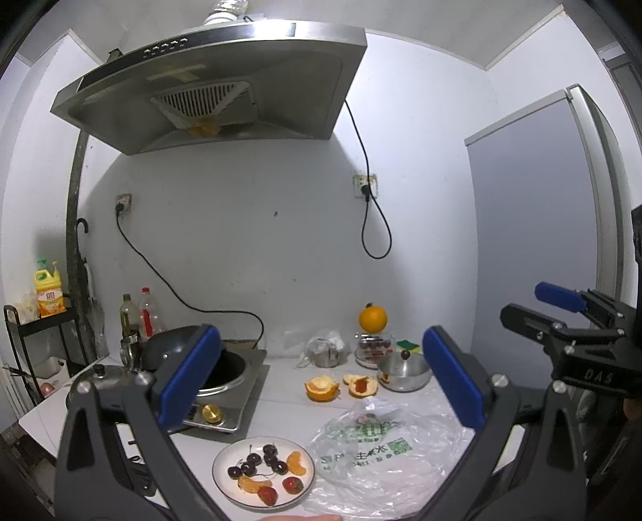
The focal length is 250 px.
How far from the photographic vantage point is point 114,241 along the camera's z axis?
786 mm

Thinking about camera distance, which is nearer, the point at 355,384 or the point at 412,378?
the point at 412,378

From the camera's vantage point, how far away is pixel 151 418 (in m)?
0.050

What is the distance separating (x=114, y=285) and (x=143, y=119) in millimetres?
695

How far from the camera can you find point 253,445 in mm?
380

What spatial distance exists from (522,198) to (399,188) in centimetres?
49.5

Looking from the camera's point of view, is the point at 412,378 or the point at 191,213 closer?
the point at 412,378

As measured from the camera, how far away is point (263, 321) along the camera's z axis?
874 mm

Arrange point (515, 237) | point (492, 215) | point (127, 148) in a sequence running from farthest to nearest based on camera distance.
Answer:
1. point (127, 148)
2. point (492, 215)
3. point (515, 237)

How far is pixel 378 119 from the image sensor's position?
89.7cm

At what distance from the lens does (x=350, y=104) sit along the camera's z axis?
88.2 cm

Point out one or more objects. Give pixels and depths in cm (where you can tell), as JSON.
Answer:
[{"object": "green sponge", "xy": [407, 345]}, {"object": "crumpled plastic bag", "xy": [385, 457], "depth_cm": 35.6}, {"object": "whole orange", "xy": [372, 319], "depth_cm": 75.8}, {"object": "white plate", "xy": [225, 487]}, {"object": "steel bowl", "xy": [403, 371], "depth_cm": 62.1}, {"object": "orange peel cup", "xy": [321, 388], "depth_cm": 59.4}]

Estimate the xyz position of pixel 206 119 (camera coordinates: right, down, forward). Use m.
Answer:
(-0.363, -0.448, 0.638)

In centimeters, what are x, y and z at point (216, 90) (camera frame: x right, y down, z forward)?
(-30.3, -49.4, 55.0)

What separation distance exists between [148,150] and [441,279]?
1364 millimetres

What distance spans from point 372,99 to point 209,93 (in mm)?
684

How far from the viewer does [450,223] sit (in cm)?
94.6

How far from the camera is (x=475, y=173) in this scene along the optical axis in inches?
27.78
